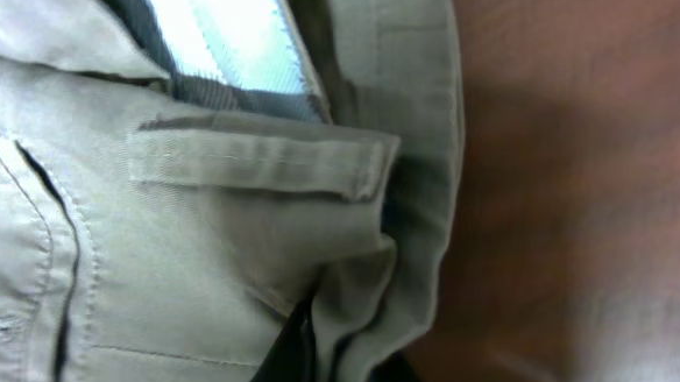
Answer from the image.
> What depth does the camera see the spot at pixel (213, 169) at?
10.9 cm
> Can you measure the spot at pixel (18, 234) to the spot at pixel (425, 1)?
16.7 cm
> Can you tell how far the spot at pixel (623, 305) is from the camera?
7.8 cm
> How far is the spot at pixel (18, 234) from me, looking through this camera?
14.4 cm
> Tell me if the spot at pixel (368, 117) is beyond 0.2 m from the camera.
no
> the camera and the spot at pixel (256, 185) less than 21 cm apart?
yes
